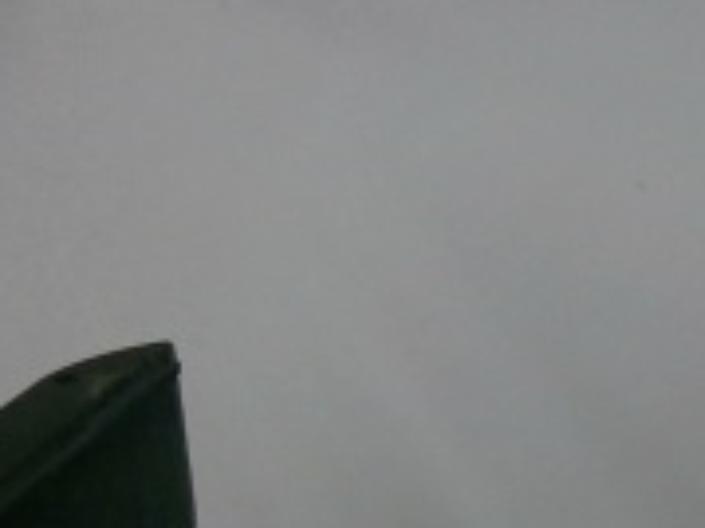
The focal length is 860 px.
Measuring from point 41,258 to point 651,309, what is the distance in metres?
0.155

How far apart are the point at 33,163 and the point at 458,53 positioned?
125 mm

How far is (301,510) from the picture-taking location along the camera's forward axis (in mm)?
187

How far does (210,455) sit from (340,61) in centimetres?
13.1

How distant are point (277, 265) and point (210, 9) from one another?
10.8cm

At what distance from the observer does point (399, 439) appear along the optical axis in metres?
0.193

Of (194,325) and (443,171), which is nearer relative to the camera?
(194,325)

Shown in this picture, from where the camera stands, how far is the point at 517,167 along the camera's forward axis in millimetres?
238

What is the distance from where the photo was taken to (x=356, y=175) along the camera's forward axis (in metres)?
0.243

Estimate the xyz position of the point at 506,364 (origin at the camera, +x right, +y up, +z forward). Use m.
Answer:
(0.037, -0.024, 0.201)

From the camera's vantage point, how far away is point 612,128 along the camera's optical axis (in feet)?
0.797

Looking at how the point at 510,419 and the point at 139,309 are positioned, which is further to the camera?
the point at 139,309

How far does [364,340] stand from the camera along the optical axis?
21.0 cm

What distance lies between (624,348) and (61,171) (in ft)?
0.525

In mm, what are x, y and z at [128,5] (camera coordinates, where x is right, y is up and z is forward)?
(-69, 81, 298)

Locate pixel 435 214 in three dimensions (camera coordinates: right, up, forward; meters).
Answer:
(0.023, 0.013, 0.231)

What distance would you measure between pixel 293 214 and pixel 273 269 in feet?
0.060

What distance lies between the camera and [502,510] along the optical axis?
0.180m

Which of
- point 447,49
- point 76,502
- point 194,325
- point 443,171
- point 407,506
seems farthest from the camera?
point 447,49

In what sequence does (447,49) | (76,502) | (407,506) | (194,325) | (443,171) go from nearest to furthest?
(76,502)
(407,506)
(194,325)
(443,171)
(447,49)

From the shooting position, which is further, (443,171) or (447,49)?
(447,49)

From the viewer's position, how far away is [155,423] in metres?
0.081

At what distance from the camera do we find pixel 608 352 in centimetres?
19.9
